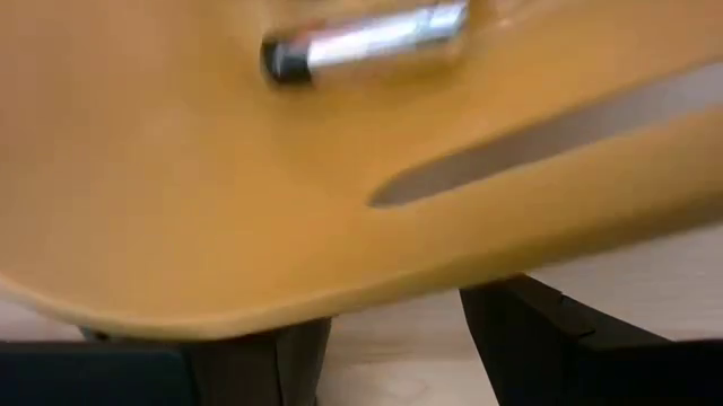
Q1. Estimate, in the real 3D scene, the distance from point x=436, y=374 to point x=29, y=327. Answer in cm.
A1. 17.9

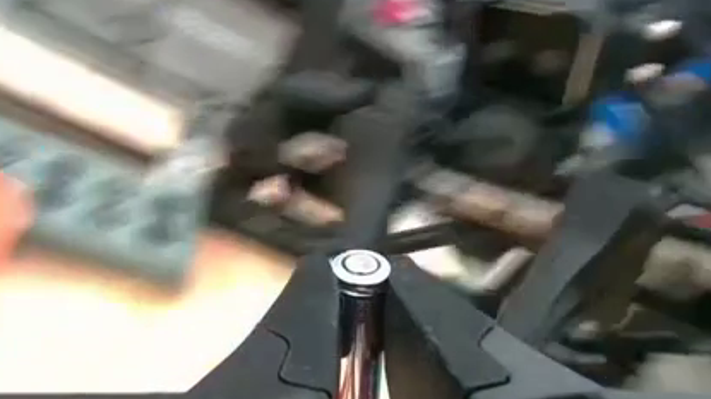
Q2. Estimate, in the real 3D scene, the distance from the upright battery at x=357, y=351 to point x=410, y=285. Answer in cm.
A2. 1.6

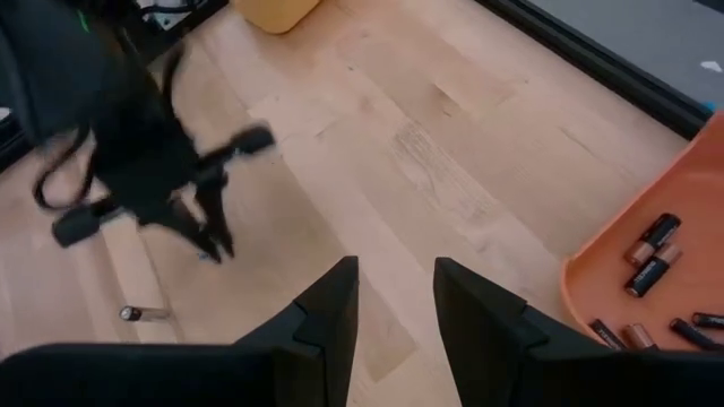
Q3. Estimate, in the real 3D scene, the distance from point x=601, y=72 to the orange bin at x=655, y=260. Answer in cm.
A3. 18.5

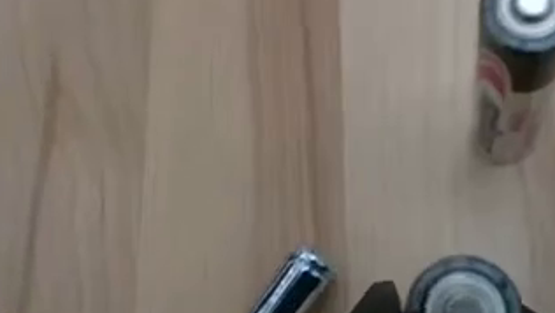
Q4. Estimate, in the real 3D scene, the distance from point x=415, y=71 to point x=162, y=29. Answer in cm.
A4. 6.0

